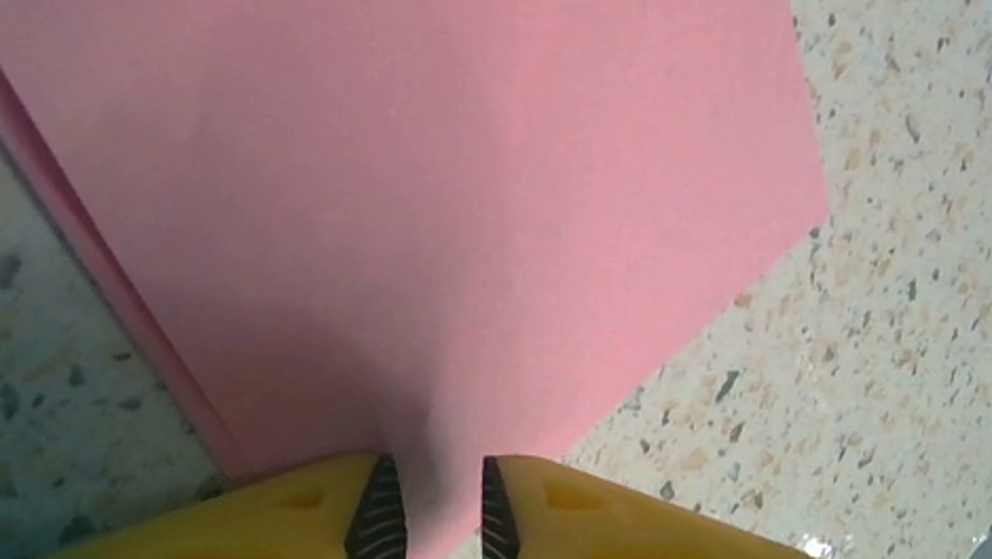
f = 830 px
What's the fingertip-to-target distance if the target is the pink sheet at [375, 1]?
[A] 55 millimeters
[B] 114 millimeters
A

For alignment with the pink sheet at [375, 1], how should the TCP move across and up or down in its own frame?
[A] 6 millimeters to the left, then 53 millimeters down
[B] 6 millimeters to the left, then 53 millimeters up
B

